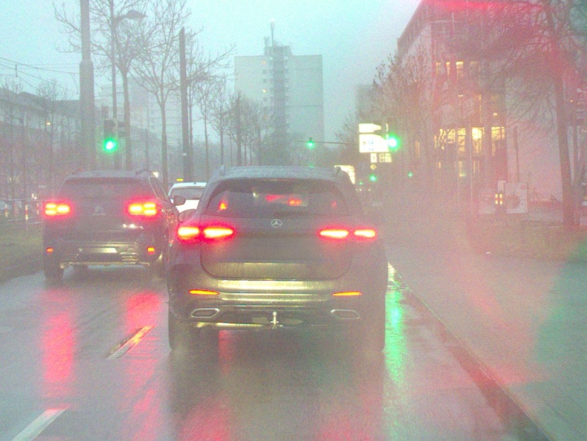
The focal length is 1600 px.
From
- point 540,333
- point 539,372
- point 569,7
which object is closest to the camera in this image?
point 539,372

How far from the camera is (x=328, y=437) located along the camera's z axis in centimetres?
1264

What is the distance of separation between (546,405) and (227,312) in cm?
304

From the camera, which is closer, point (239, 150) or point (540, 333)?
point (239, 150)

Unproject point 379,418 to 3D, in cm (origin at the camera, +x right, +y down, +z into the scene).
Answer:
(68, 155, 1261)

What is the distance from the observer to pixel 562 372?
12.2 m

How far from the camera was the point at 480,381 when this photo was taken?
41.0 feet

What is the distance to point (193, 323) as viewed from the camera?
41.6ft

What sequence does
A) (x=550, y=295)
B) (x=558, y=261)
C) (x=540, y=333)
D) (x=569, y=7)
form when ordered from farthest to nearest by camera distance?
(x=569, y=7)
(x=558, y=261)
(x=550, y=295)
(x=540, y=333)

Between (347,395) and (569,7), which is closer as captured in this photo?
(347,395)

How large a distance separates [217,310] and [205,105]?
5.29 feet

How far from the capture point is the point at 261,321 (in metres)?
12.7

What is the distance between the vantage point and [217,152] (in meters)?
12.8

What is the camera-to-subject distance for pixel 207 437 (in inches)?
497

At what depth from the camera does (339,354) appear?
1275 centimetres

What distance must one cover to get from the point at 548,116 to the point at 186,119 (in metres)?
19.8

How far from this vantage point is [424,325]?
12672 millimetres

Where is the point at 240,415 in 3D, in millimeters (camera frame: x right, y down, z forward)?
(-417, 1521, 12619)

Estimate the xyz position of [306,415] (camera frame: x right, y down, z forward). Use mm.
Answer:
(103, 1520, 12639)

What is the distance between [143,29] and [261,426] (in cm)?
3926

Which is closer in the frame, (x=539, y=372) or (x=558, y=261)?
(x=539, y=372)

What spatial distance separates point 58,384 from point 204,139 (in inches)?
88.1

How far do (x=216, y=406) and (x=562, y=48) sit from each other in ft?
67.3
